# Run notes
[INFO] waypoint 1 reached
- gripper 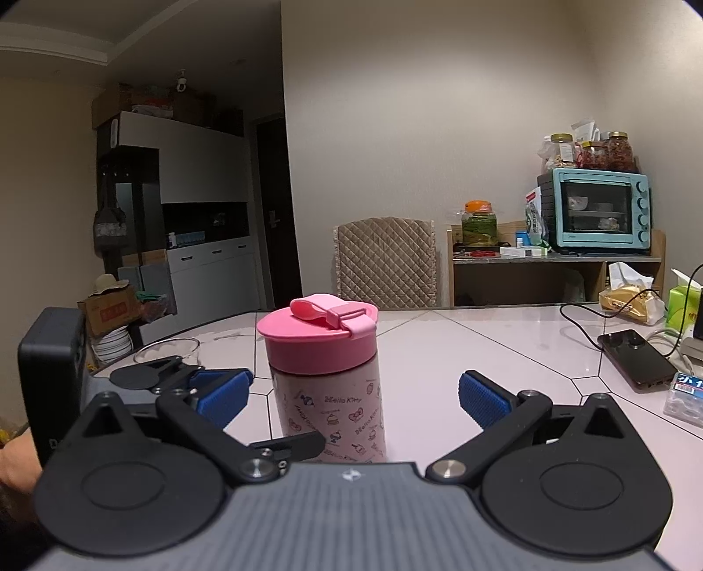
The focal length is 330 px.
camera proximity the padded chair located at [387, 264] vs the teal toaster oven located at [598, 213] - The teal toaster oven
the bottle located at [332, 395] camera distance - 21 centimeters
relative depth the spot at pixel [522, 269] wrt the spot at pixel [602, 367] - 86 centimeters
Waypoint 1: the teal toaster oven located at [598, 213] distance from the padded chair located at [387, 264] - 87 centimeters
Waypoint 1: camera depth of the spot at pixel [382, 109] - 130 centimeters
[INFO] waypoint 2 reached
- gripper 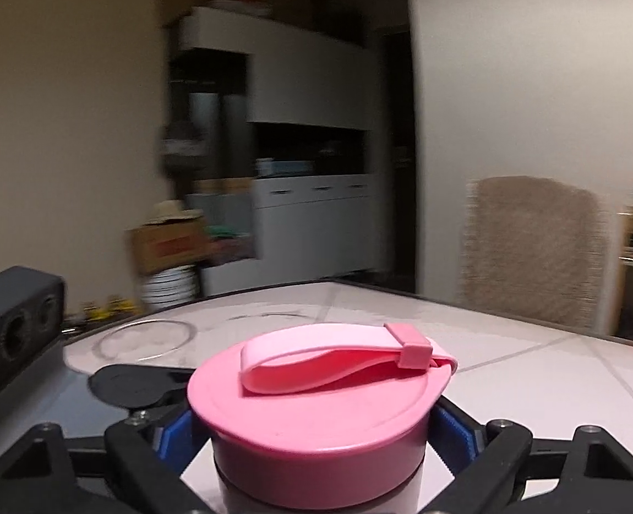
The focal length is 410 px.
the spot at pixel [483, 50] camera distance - 118 centimeters
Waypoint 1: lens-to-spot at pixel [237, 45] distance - 167 centimeters
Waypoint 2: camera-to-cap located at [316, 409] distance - 11 centimeters
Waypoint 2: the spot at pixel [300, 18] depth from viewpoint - 244 centimeters
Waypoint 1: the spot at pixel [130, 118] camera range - 160 centimeters
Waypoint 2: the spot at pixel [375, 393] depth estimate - 12 centimeters
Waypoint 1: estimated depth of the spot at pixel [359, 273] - 134 centimeters
